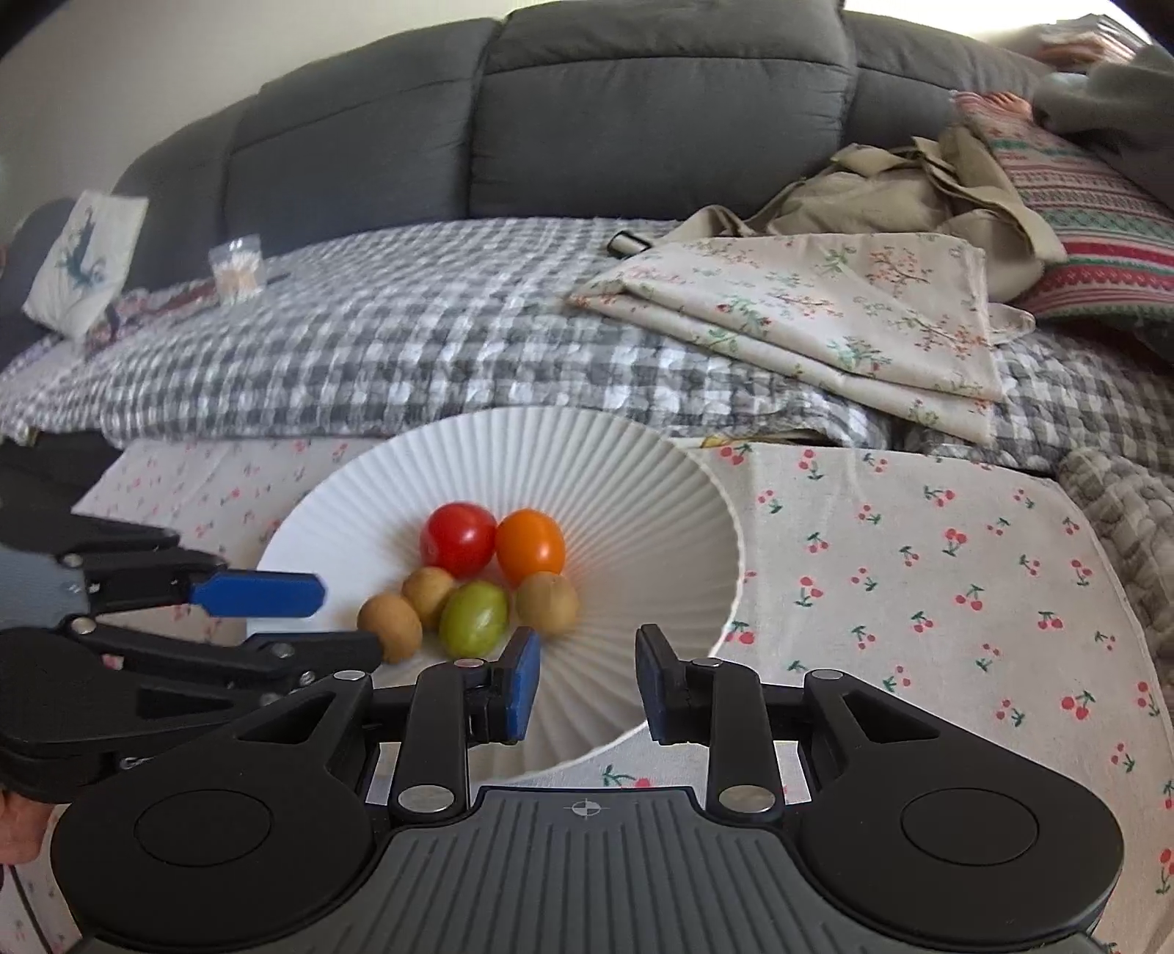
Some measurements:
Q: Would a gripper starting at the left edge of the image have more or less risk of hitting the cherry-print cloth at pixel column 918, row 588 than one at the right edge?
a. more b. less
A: b
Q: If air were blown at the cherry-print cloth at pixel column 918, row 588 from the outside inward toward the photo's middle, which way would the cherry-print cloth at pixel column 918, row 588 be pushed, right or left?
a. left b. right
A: a
